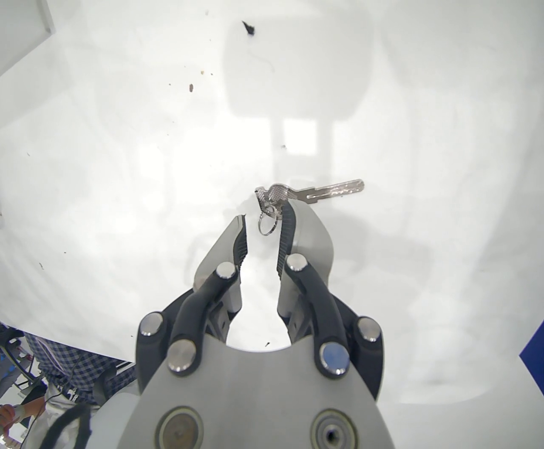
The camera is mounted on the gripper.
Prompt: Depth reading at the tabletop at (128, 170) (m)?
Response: 0.155

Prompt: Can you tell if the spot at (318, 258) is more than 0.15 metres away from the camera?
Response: no

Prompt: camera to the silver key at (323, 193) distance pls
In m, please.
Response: 0.131

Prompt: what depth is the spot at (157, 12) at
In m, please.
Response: 0.102

